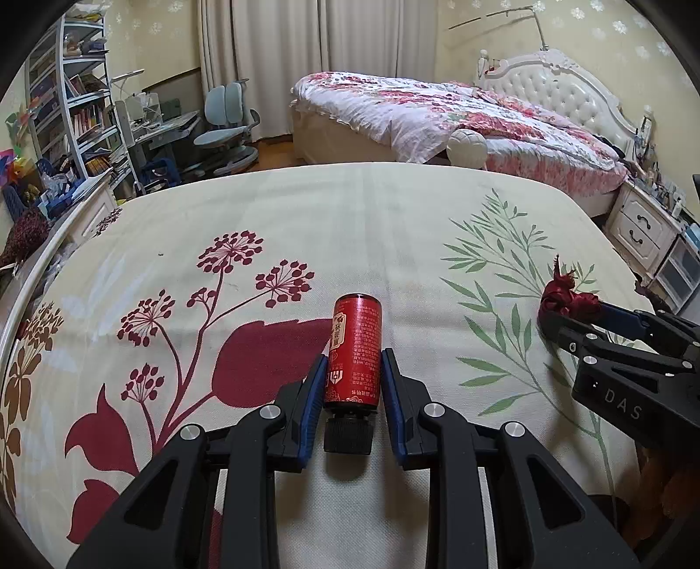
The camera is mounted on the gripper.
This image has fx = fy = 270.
farther object (point x=289, y=125 | the table @ x=306, y=227):
point x=289, y=125
deeper object, point x=239, y=391 vs point x=284, y=94:
point x=284, y=94
camera-to-red can @ x=355, y=350 distance (centimetres):
11
point x=536, y=467 distance to camera (centimetres):
5
camera-to-point x=224, y=193 distance (centimetres):
28
the red can @ x=355, y=350 → point x=536, y=467 length (centimetres):
8
point x=372, y=71 vs point x=139, y=186 farther:
point x=372, y=71
